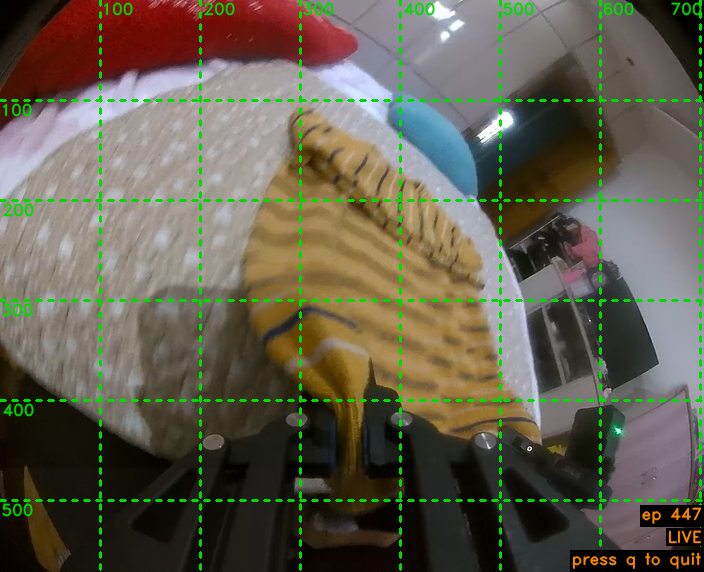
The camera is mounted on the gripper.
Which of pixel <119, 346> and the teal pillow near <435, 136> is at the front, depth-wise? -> pixel <119, 346>
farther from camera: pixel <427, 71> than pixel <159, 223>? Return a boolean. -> true
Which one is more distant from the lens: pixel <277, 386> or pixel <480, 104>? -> pixel <480, 104>
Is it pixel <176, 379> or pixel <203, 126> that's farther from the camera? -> pixel <203, 126>
